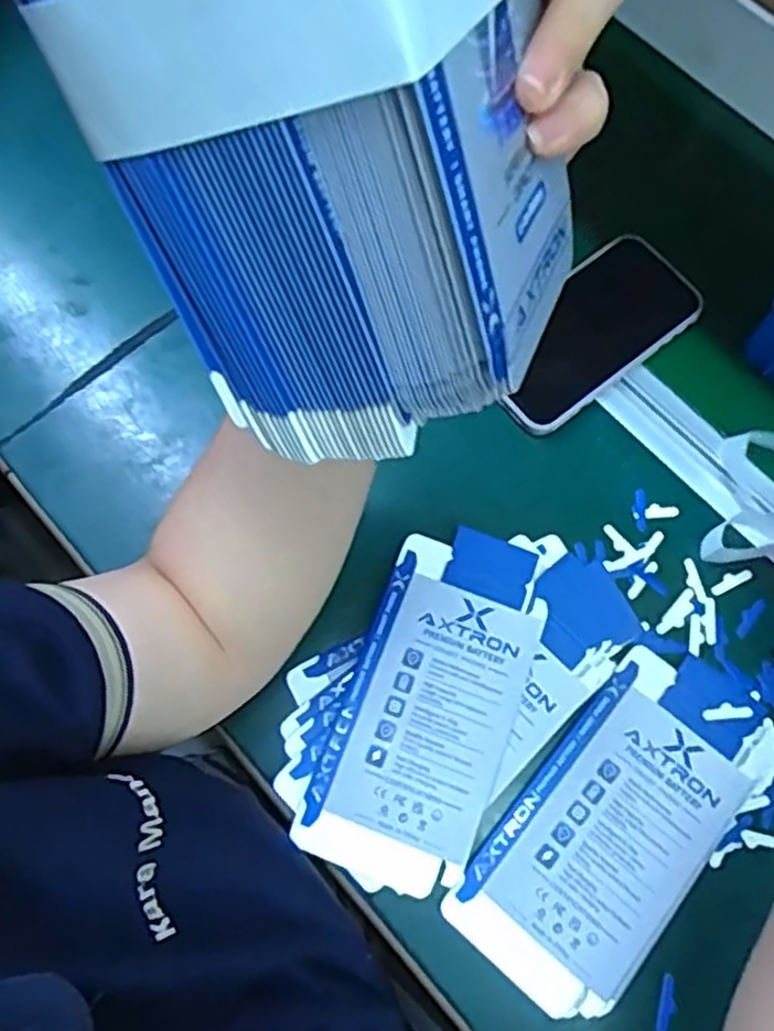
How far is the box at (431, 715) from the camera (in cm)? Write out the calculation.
Edges: (505, 541), (369, 882)
Physical size parallel to the image plane ≈ 19.8 cm
Size in the image = √((505 - 369)² + (882 - 541)²) = 367 px
Focal length ≈ 780 px
Depth = focal length × physical size / size in the image = 780 × 19.8 / 367 = 42.1 cm
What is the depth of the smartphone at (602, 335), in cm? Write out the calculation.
Edges: (503, 407), (678, 271)
Physical size parallel to the image plane ≈ 14.0 cm
Size in the image = √((678 - 503)² + (407 - 271)²) = 222 px
Depth = focal length × physical size / size in the image = 780 × 14.0 / 222 = 49.2 cm
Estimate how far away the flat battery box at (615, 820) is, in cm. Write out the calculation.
Edges: (697, 731), (509, 980)
Physical size parallel to the image plane ≈ 16.3 cm
Size in the image = √((697 - 509)² + (980 - 731)²) = 312 px
Depth = focal length × physical size / size in the image = 780 × 16.3 / 312 = 40.8 cm
